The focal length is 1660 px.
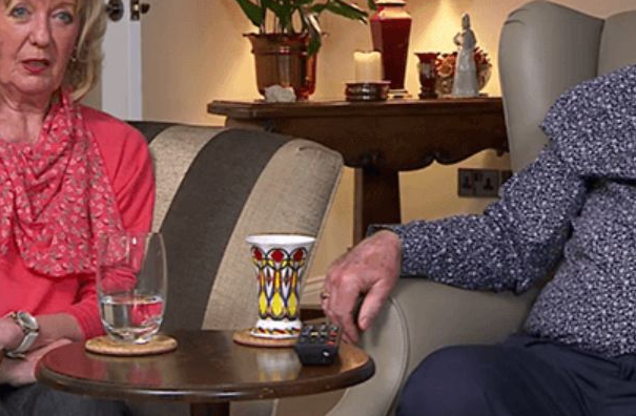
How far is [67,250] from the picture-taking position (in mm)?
2321

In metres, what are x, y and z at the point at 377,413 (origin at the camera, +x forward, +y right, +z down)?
(2.23, 0.08, 0.28)

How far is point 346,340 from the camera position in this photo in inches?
87.9

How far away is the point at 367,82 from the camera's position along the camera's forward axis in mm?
4628

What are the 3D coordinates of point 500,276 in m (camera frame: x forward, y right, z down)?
(2.45, 0.27, 0.10)

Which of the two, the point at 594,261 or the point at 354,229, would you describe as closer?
the point at 594,261

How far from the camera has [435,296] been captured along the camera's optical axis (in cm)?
234

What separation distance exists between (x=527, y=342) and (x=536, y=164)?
292mm

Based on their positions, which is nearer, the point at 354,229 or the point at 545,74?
the point at 545,74

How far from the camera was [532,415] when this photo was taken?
2201 mm

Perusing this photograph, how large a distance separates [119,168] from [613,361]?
0.76 metres

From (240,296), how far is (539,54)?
755 millimetres

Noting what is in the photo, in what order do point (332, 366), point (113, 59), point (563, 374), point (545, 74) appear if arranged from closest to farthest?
1. point (332, 366)
2. point (563, 374)
3. point (545, 74)
4. point (113, 59)

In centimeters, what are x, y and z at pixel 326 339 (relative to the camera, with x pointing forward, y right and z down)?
(191, 1, 15)

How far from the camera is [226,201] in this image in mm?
2410

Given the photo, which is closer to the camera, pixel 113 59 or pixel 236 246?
pixel 236 246

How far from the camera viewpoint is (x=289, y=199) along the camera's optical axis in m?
2.34

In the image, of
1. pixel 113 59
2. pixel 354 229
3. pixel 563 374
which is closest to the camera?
pixel 563 374

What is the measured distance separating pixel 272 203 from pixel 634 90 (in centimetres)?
59

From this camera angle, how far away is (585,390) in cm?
229

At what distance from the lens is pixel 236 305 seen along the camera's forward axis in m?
2.31

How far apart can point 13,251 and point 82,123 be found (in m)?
0.23

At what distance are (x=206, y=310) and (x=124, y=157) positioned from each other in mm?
271
